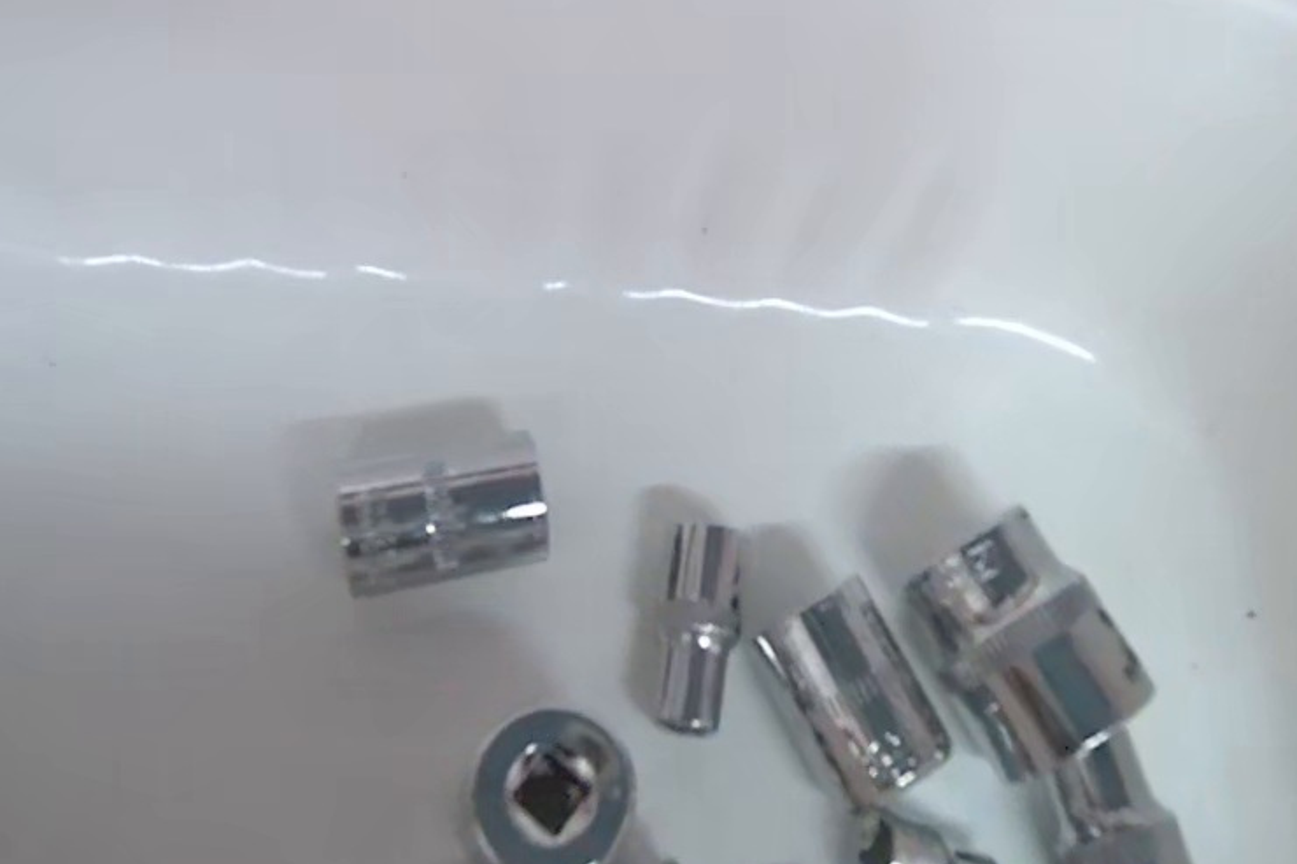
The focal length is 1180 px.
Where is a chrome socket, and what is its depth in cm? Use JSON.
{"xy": [1041, 666], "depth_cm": 15.4}
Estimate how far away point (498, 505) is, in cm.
15.5
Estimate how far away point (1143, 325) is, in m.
0.178
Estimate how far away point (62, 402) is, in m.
0.155
